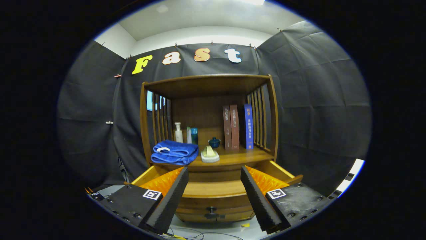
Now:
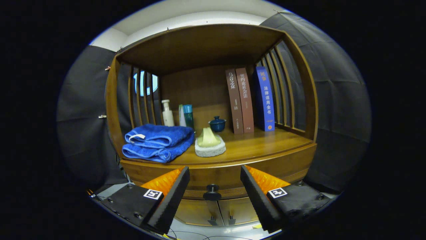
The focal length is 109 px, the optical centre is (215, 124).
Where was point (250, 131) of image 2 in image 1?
[236, 149]
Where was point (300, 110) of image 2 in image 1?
[283, 131]
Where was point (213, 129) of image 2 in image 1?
[211, 146]
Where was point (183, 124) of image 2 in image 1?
[190, 141]
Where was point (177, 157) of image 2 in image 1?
[191, 162]
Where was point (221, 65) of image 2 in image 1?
[220, 96]
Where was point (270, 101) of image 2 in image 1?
[251, 129]
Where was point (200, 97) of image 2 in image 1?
[202, 121]
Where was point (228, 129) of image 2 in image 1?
[221, 146]
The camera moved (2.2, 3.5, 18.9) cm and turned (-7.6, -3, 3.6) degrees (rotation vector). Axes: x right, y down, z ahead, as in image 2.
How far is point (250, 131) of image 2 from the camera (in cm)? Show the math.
In image 1: (236, 149)
Lens distortion: small
Without the rotation = (236, 149) rotated by (7.6, 3, -3.6) degrees = (243, 133)
Parallax in x = 243 − 250 = -7 px, too small to triangulate
Depth by eye ≈ 37.0 cm
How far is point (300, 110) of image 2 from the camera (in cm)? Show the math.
In image 1: (283, 131)
Lens distortion: too large to triangulate
Depth by eye ≈ 63.4 cm
